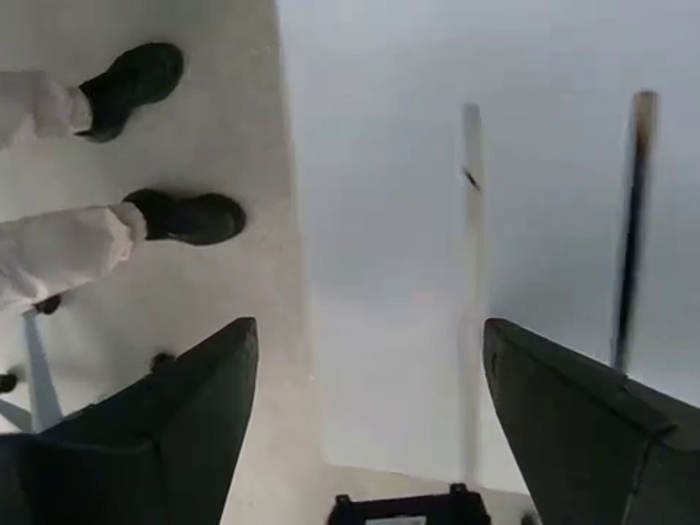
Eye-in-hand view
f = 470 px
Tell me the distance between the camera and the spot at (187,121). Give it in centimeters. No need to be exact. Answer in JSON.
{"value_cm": 103}
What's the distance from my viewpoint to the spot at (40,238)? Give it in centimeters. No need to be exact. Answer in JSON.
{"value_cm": 78}
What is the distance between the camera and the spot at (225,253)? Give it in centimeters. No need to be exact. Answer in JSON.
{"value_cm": 110}
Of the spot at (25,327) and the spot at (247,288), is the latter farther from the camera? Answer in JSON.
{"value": false}
